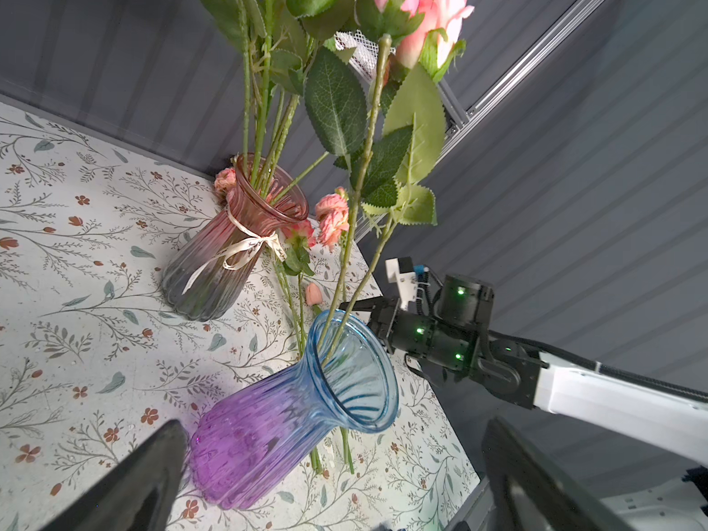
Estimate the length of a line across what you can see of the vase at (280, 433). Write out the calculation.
Physical span ≈ 22.5 cm
Edges: (205, 498), (382, 346)
Span in pixels = √((382 - 205)² + (498 - 346)²) = 233 px
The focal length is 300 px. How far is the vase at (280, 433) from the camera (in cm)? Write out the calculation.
Depth = focal length × physical span / span in pixels = 300 × 22.5 / 233 = 29.0 cm
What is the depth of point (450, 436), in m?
0.703
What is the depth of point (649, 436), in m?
0.325
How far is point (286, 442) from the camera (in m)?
0.264
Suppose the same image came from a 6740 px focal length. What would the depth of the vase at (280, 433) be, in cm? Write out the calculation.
Depth = focal length × physical span / span in pixels = 6740 × 22.5 / 233 = 650.9 cm
